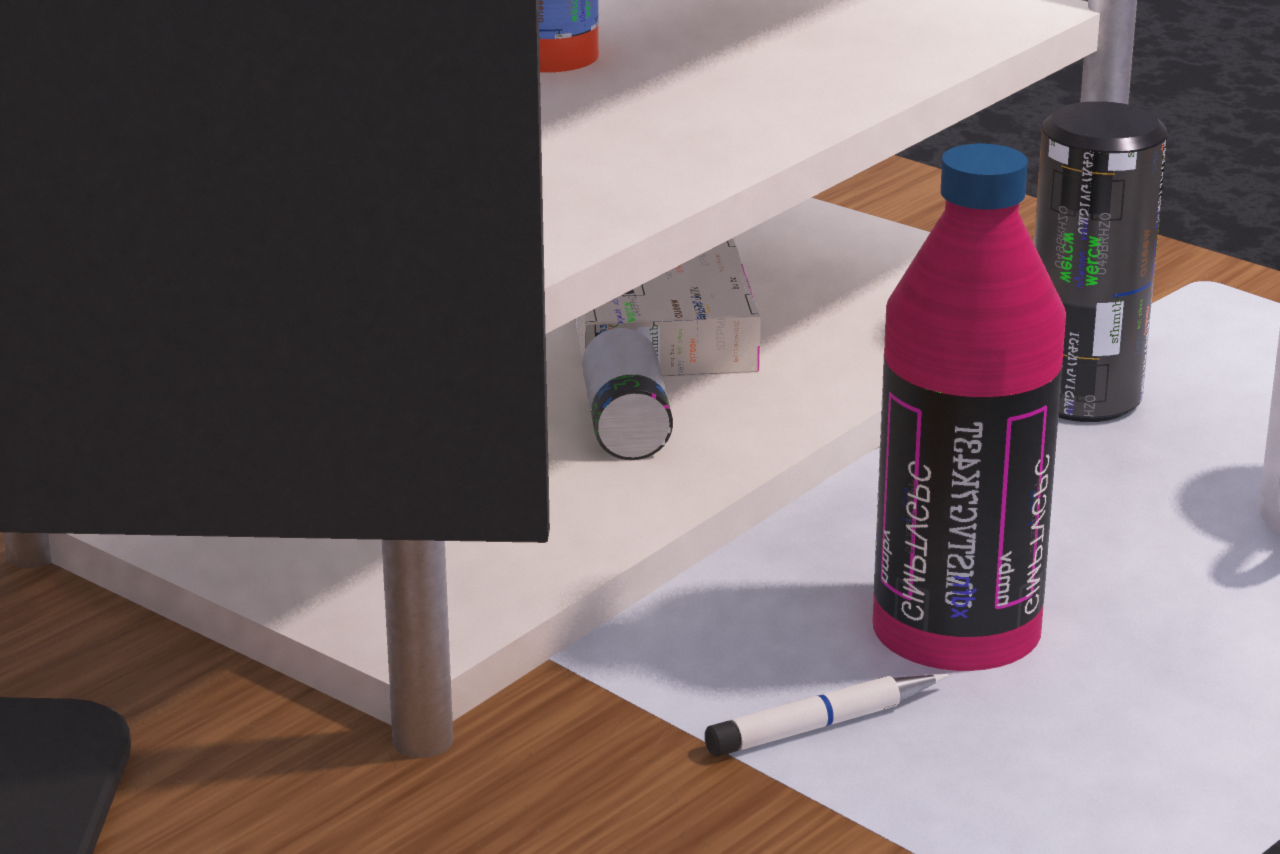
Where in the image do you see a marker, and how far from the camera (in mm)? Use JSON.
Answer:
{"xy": [813, 713], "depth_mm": 958}

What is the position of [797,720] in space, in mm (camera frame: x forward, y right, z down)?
(955, 57, 105)

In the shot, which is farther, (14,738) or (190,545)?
(190,545)

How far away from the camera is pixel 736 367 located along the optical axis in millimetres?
1184

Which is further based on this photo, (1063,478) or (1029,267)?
(1063,478)

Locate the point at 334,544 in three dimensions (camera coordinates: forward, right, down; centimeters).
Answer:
(105.1, -12.1, 4.6)

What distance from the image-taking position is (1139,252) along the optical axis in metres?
1.144

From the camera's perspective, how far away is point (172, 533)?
0.832 metres

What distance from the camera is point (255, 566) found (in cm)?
103.6

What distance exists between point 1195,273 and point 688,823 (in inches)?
20.86

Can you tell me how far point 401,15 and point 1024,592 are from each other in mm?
367

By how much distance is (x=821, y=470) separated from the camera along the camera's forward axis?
44.42 inches

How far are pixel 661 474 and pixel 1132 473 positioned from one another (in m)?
0.205

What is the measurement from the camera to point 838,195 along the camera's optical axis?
141.7cm

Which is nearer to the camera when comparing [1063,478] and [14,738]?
[14,738]

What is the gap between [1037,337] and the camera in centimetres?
94.3

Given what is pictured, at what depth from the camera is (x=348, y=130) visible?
30.23 inches

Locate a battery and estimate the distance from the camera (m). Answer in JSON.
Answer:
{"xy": [626, 394], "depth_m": 1.098}

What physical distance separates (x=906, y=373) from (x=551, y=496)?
0.190 metres
